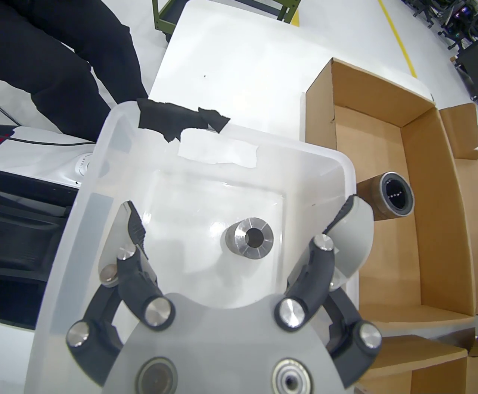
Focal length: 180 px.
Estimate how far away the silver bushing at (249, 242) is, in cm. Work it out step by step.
Real span ≈ 3.7 cm
Edges: (249, 217), (249, 258)
Apparent span = 258 − 217 = 41 px
Distance from the camera = focal length × real span / apparent span = 180 × 3.7 / 41 = 16.2 cm
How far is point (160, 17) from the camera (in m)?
0.894
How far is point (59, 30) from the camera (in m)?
0.359
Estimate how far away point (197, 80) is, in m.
0.266
